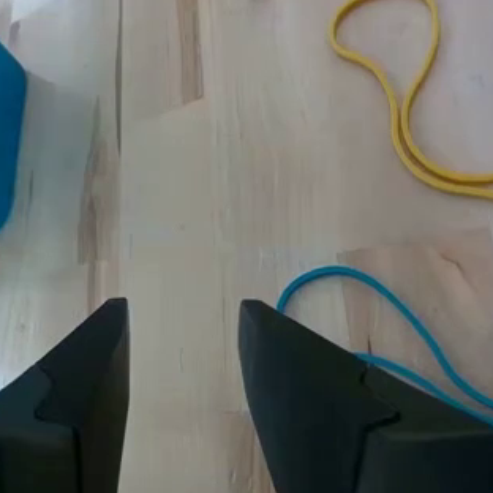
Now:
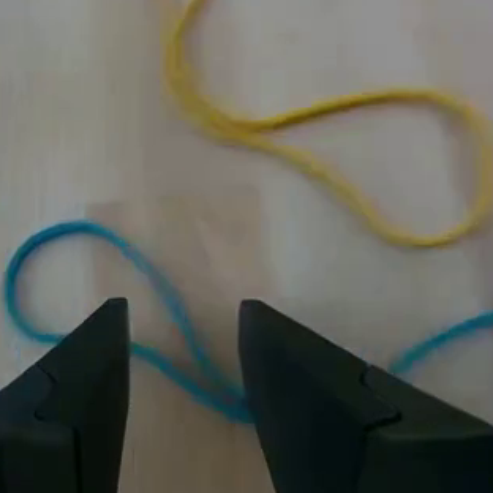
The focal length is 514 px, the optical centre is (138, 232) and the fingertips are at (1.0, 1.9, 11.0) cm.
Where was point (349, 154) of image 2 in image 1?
out of view
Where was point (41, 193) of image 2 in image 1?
[300, 245]
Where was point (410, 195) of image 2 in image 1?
out of view
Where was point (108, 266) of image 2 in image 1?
[361, 300]
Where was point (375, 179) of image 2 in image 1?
out of view
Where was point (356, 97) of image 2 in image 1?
out of view
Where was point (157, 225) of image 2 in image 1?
[399, 265]
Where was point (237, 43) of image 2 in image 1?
[459, 113]
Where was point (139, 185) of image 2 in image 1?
[381, 234]
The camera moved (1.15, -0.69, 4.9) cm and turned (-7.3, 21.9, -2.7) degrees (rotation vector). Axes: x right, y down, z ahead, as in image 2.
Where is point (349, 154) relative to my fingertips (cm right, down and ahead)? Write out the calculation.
In image 1: out of view, so can't triangulate
Depth ≈ 12.2 cm
Right of the camera = (x - centre x) × depth / focal length = (349 - 138) × 12.2 / 514 = 5.0 cm
Down from the camera = (y - centre y) × depth / focal length = (154 - 232) × 12.2 / 514 = -1.9 cm
From the fingertips = (right, down, depth) - fingertips = (5.0, -1.9, 12.2) - (1.0, 1.9, 11.0) = (4.0, -3.8, 1.2) cm
Between the fingers? no
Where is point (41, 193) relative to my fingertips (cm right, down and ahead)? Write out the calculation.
In image 1: (300, 245)
Lens distortion: small
Corrected for the turn = (300, 245) rotated by (7.3, -21.9, 2.7) degrees = (99, 182)
Parallax in x = 99 - 41 = 58 px
Pixels from centre = 99 - 138 = -39 px
Depth = (focal length × move right - pixels from centre × move ahead) / parallax = (514 × 1.15 - (-39) × 4.9) / 58 = (591.1 - (-191.1)) / 58 = 782.2 / 58 = 13.5 cm
Right of the camera = (x - centre x) × depth / focal length = (41 - 138) × 13.5 / 514 = -2.5 cm
Down from the camera = (y - centre y) × depth / focal length = (193 - 232) × 13.5 / 514 = -1.0 cm
From the fingertips = (right, down, depth) - fingertips = (-2.5, -1.0, 13.5) - (1.0, 1.9, 11.0) = (-3.5, -2.9, 2.5) cm
Between the fingers? no
